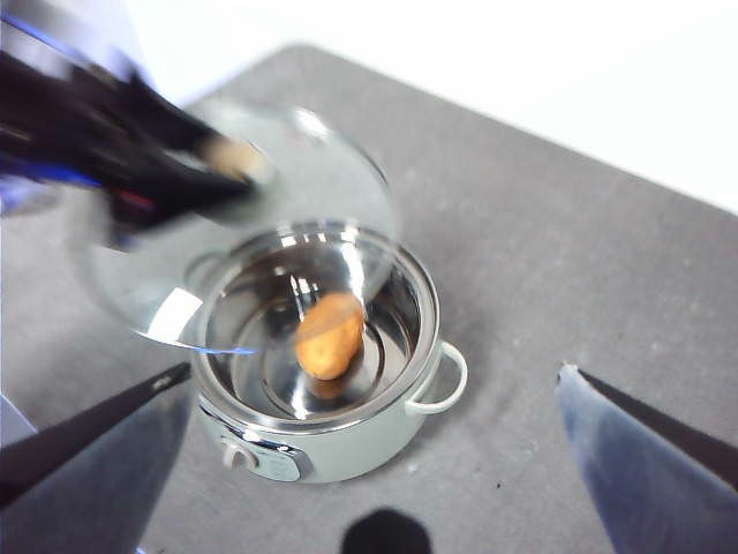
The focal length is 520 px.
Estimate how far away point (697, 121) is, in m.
0.703
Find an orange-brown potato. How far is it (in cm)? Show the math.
Pixel: (331, 328)
Opposite edges: (308, 372), (353, 295)
Size in pixels = √((353 - 308)² + (372 - 295)²) = 89 px
Physical size ≈ 9.1 cm
Depth = focal length × physical size / size in pixels = 520 × 9.1 / 89 = 53.2 cm
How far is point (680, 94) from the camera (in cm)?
69.2
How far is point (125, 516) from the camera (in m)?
0.098
